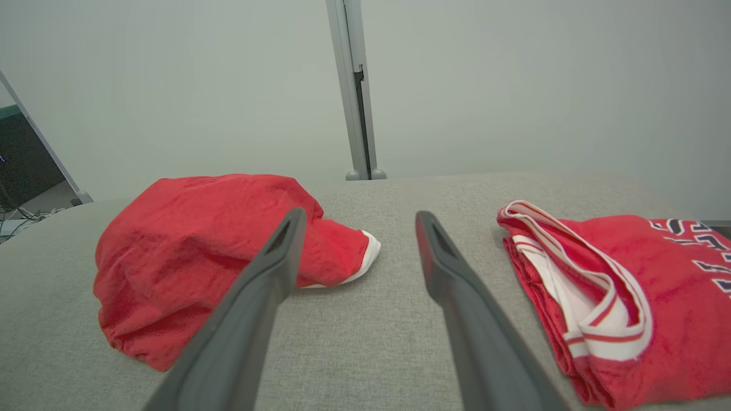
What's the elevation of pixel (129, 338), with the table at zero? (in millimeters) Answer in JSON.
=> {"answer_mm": 26}
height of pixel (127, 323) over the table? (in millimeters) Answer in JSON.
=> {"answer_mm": 38}
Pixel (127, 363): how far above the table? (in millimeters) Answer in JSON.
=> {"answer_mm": 0}
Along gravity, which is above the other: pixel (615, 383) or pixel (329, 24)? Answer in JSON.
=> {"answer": "pixel (329, 24)"}
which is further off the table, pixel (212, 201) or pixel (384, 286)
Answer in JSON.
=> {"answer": "pixel (212, 201)"}
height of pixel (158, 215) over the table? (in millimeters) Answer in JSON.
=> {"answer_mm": 104}
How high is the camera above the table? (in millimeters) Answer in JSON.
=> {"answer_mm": 207}
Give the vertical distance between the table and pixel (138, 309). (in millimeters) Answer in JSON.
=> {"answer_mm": 44}
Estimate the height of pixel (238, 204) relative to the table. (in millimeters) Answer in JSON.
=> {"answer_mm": 95}
